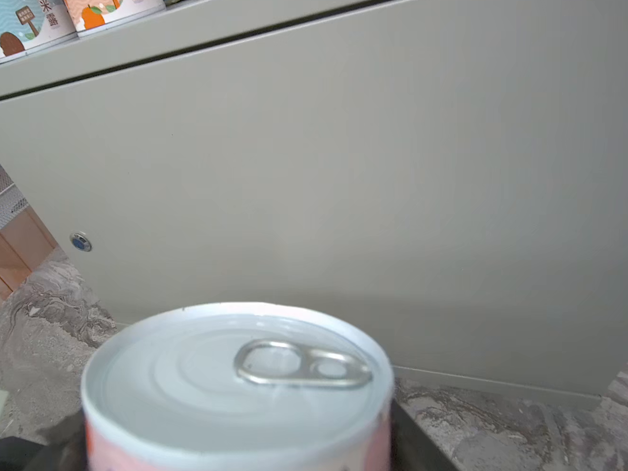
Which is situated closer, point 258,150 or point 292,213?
point 258,150

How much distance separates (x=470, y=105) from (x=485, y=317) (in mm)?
170

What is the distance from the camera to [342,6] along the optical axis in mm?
163

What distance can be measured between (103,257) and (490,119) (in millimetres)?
369

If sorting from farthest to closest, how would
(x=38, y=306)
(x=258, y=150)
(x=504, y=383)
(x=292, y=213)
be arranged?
(x=38, y=306)
(x=504, y=383)
(x=292, y=213)
(x=258, y=150)

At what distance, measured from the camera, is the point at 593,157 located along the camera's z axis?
20.7cm

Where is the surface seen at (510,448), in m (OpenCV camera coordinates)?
(0.159, 0.169, 0.330)

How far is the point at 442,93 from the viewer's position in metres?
0.189

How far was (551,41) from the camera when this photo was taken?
17.2 cm

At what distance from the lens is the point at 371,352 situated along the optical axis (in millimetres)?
91

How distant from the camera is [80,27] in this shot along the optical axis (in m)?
0.197

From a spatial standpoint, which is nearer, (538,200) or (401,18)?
(401,18)

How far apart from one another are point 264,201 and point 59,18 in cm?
21.8

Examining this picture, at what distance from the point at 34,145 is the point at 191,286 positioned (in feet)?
0.657

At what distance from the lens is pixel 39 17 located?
0.646ft

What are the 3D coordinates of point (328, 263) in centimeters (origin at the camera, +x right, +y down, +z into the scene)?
(0.8, 2.2, 28.3)

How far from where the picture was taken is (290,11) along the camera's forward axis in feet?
0.541

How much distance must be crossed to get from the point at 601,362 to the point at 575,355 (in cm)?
1.6

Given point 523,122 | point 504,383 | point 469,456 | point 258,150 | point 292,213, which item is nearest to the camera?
point 523,122

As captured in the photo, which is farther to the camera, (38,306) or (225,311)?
(38,306)

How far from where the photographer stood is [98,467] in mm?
59

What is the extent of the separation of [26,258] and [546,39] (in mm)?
868

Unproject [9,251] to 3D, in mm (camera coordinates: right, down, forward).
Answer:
(-655, 37, 555)
